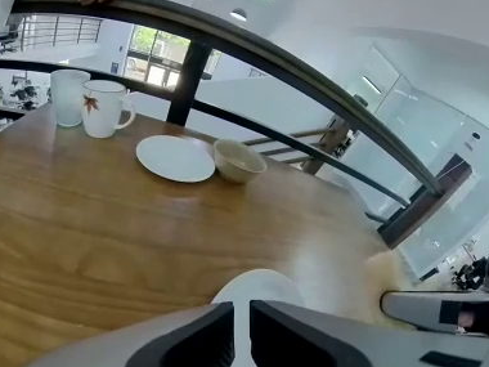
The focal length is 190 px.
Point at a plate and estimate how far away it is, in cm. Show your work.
Position in the image: (178, 160)
Edge pixels: (137, 149), (213, 168)
Size in the image = √((213 − 137)² + (168 − 149)²) = 78 px
True size ≈ 14.5 cm
Depth = focal length × true size / size in the image = 190 × 14.5 / 78 = 35.3 cm
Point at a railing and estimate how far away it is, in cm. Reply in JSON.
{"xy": [206, 31], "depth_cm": 35.9}
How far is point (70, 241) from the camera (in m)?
0.173
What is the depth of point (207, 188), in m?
0.338
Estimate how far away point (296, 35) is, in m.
2.775
